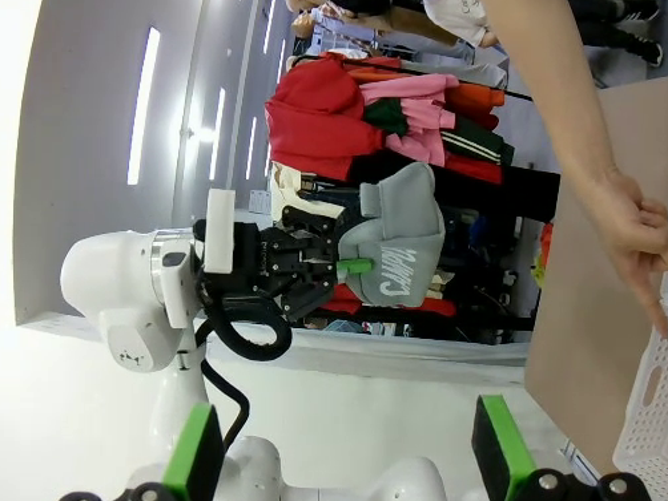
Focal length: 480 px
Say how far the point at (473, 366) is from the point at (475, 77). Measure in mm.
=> About 2411 mm
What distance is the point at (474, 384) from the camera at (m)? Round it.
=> About 1.87 m
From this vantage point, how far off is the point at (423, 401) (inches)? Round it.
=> About 74 in
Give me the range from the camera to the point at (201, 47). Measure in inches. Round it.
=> About 158 in
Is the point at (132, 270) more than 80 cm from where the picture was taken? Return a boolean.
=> False
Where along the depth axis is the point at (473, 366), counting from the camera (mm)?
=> About 2083 mm
